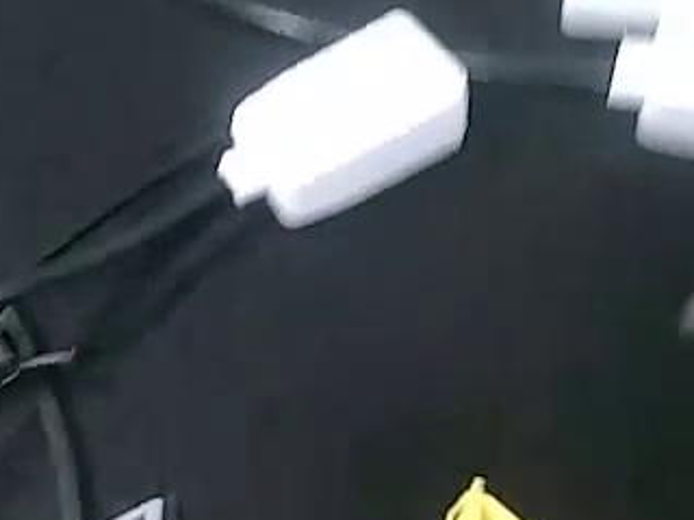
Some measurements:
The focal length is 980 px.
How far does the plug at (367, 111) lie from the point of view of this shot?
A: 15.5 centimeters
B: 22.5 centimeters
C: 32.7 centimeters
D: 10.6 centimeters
B
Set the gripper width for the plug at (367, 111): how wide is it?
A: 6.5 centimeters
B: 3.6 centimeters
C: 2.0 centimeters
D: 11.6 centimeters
B
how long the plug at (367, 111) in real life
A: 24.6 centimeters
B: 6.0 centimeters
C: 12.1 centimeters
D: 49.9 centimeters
B
